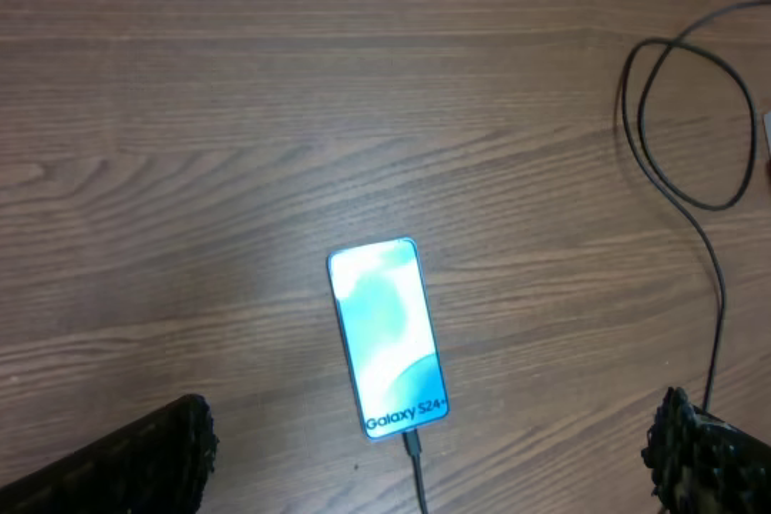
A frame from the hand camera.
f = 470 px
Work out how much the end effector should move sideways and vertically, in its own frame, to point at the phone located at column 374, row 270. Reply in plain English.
In the gripper's own frame, pointing the fingers straight at the phone located at column 374, row 270 calls for a shift of 55 mm left and 108 mm down.
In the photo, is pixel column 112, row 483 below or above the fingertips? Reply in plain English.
Pixel column 112, row 483 appears below the fingertips in the photo.
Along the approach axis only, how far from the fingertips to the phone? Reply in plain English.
Only counting the approach direction, the phone is forward of the fingertip plane by 274 mm.
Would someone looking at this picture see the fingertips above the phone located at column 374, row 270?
No.
